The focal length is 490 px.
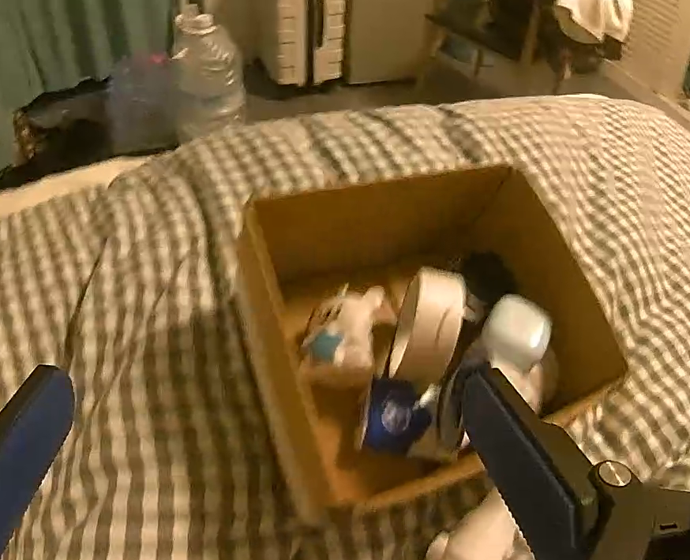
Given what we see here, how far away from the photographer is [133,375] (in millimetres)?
310

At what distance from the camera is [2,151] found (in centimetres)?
136.2

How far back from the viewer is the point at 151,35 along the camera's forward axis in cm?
183.8

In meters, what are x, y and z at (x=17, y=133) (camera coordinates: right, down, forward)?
(-1.227, -0.542, 1.475)

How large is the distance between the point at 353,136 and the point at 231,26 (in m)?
1.837

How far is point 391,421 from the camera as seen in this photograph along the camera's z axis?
0.312 metres

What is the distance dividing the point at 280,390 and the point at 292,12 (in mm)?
1713

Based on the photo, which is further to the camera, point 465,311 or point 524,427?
point 465,311

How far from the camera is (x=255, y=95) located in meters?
1.881

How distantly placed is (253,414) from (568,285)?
0.786 feet

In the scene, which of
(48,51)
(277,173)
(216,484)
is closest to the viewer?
(216,484)

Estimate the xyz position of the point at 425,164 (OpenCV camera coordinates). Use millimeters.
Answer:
(83, -114, 477)

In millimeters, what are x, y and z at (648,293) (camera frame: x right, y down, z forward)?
(316, 21, 433)

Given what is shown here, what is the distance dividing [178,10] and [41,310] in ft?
6.426

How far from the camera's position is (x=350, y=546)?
0.291m

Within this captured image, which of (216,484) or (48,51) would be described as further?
(48,51)

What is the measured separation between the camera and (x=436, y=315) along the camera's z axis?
30.0 cm

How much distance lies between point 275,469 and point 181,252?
0.201m

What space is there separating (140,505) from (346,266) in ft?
0.774

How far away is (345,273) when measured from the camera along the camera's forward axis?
1.296 feet

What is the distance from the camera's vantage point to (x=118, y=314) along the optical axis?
1.133ft

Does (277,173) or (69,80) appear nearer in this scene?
(277,173)

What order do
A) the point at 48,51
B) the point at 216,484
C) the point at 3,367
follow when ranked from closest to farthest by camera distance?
the point at 216,484 < the point at 3,367 < the point at 48,51
